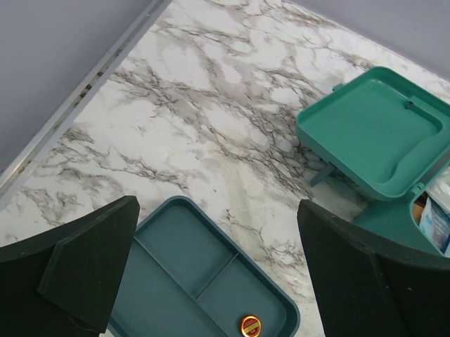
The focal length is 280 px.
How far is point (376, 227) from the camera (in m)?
0.343
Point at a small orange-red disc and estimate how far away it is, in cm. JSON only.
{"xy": [250, 324], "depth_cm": 32.5}
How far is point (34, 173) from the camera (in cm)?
34.2
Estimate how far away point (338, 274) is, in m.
0.094
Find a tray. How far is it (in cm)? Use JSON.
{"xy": [191, 283], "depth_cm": 33.3}
